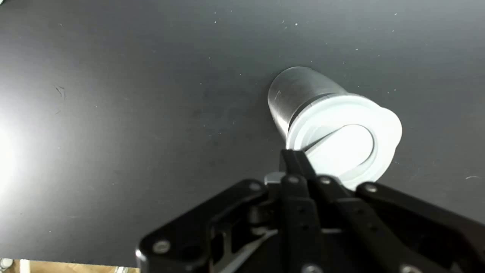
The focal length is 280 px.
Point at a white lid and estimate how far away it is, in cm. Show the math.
Pixel: (352, 159)
Endpoints: (297, 115), (392, 159)
Apparent span = √((392 − 297)² + (159 − 115)²) = 105 px
True span ≈ 8.4 cm
Distance = focal length × true span / apparent span = 280 × 8.4 / 105 = 22.4 cm
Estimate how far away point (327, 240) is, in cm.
9.1
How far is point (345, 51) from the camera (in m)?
0.437
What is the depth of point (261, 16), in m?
0.423
